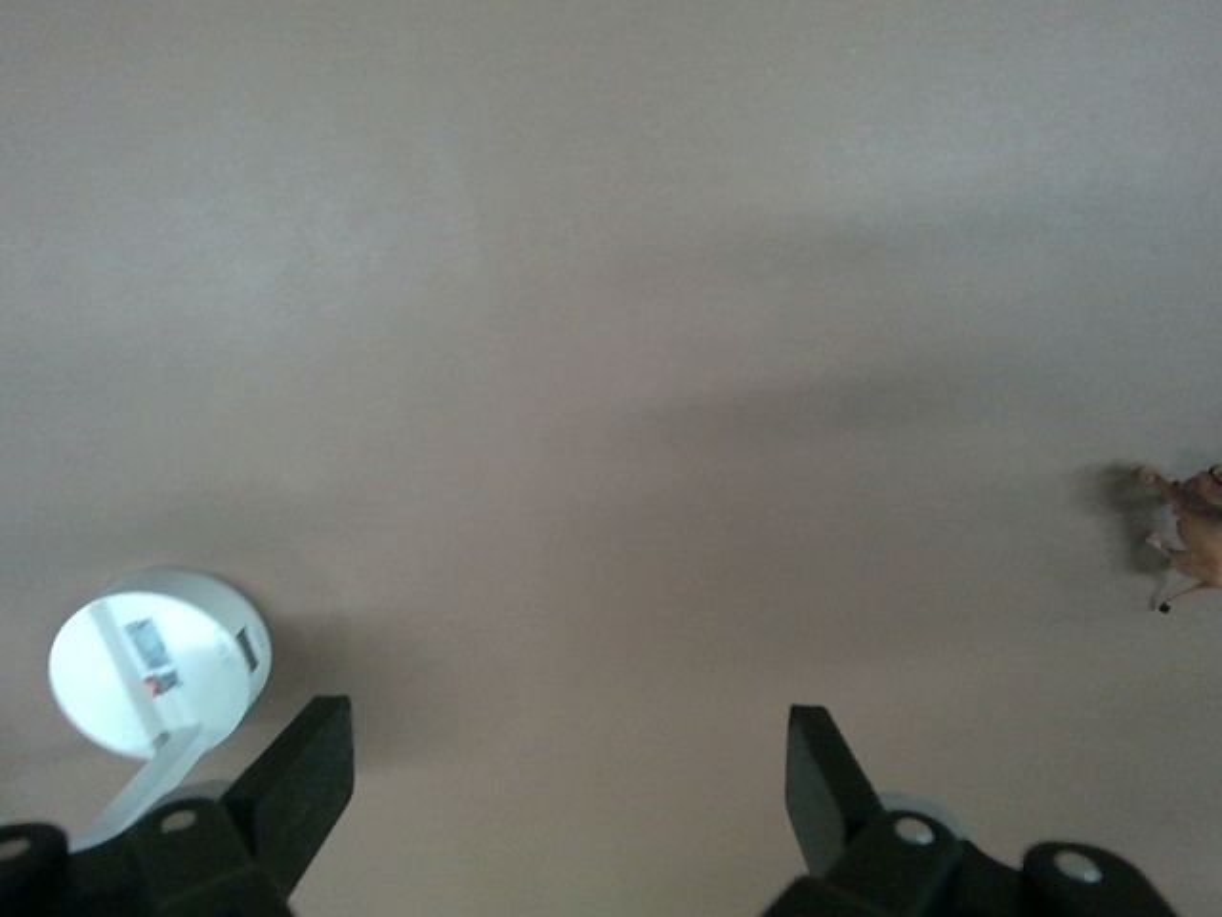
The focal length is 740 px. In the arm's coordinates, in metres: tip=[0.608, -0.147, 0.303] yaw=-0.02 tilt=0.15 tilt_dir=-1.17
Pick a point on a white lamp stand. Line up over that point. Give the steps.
White lamp stand: at (155, 669)
Going straight down, the gripper lands at: (569, 455)
Gap right in the image ≈ -0.261 m
Gap up in the image ≈ -0.122 m
Image right, in the arm's axes = (cos(yaw), sin(yaw)) = (cos(-0.02), sin(-0.02)) = (1.000, -0.020)
Image up, in the arm's axes = (-sin(yaw), cos(yaw)) = (0.020, 1.000)
Move = gap right · image right + gap up · image up = -0.261 · (1.000, -0.020) + (-0.122) · (0.020, 1.000) = (-0.263, -0.117) m
New position = tip + move = (0.608, -0.147) + (-0.263, -0.117) = (0.345, -0.264) m
Length of the move = √((-0.263)² + (-0.117)²) = 0.288 m
Lined up before the move (within 0.02 m)? 0.288 ≥ 0.02, so no
